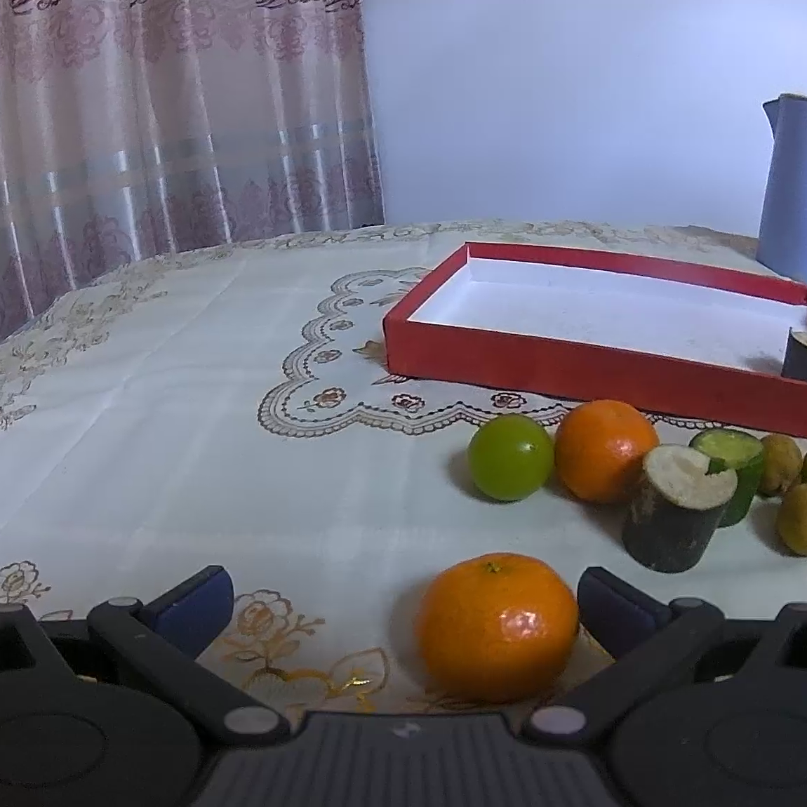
Find the distance between the green fruit seen at 511,450 and the orange seen at 496,620. -> 8.4 cm.
The green fruit seen at 511,450 — how wide is it in reality? -> 3.3 cm.
Which is further off, the orange seen at 496,620 or the green fruit seen at 511,450? -> The green fruit.
